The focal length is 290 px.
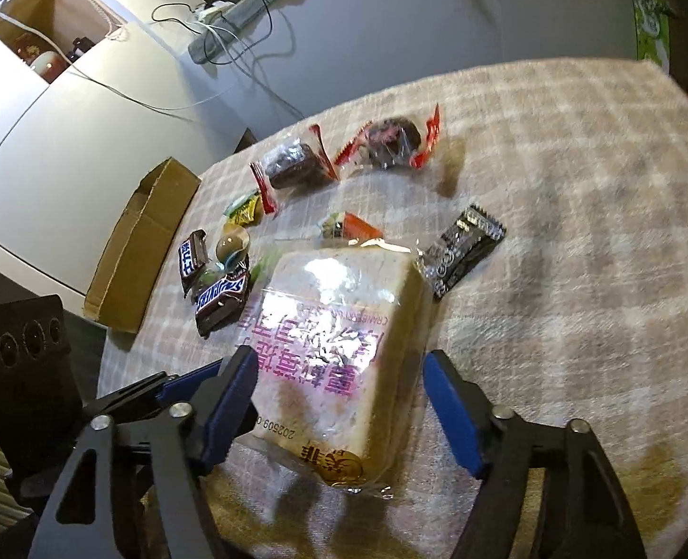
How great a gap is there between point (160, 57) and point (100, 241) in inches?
19.83

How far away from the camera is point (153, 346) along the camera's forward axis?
264 mm

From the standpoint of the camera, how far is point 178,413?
0.224 feet

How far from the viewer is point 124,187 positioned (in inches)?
17.67

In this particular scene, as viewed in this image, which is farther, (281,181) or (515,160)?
(281,181)

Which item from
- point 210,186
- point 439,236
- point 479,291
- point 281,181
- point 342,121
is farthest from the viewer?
point 210,186

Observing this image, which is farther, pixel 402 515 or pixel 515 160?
pixel 515 160

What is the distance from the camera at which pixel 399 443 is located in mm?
113

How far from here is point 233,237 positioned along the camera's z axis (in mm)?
249

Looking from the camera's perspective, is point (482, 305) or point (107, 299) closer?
point (482, 305)

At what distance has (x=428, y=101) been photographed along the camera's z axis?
21.2 centimetres

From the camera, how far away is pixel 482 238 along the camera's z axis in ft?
0.450

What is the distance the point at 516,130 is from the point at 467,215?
0.085 metres

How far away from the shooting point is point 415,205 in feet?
0.576

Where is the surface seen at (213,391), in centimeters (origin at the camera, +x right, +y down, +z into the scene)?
(-4.1, 3.6, 8.0)

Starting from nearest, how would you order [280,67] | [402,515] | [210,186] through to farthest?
[402,515]
[210,186]
[280,67]

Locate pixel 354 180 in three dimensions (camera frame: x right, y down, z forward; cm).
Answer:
(0.9, -7.5, 21.3)

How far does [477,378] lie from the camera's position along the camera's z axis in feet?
0.377

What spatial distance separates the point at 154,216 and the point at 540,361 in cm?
42.1

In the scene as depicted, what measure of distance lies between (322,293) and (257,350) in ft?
0.134

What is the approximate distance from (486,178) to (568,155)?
2.44 inches

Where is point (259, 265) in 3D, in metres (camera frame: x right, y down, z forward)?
(-0.065, -0.011, 0.218)

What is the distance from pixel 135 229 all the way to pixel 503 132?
402mm
